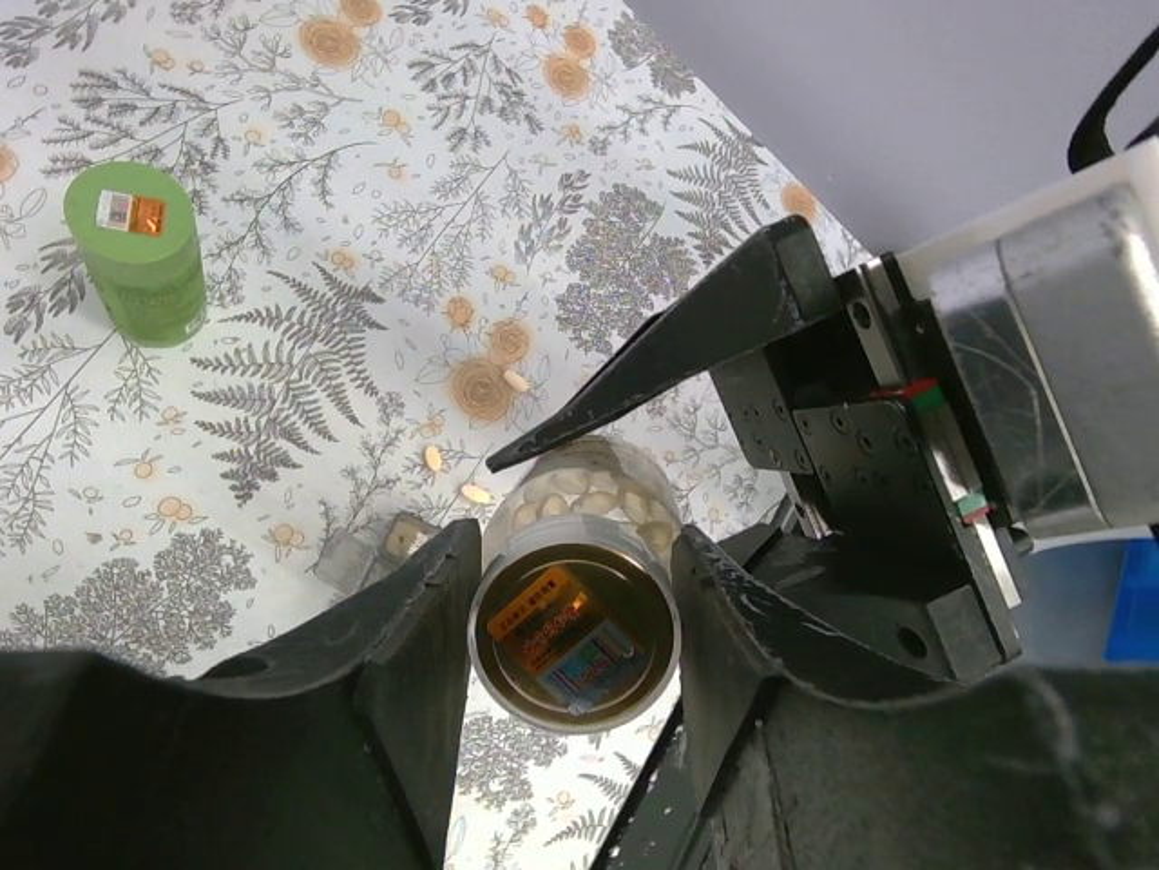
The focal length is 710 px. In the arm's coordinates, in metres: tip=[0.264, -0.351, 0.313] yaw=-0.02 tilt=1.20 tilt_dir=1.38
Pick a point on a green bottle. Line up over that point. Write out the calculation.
Green bottle: at (131, 218)
Where the gripper would land: (573, 533)
Error right in the image ≈ -0.132 m
Error up in the image ≈ 0.156 m
Image right, in the arm's axes = (cos(yaw), sin(yaw)) = (cos(-0.02), sin(-0.02)) = (1.000, -0.020)
Image up, in the arm's axes = (-sin(yaw), cos(yaw)) = (0.020, 1.000)
Move = error right · image right + error up · image up = -0.132 · (1.000, -0.020) + 0.156 · (0.020, 1.000) = (-0.129, 0.159) m
Goal = tip + move = (0.264, -0.351) + (-0.129, 0.159) = (0.135, -0.192) m
Distance to move = √((-0.129)² + 0.159²) = 0.205 m
Already lined up (within 0.02 m)? 0.205 ≥ 0.02, so no
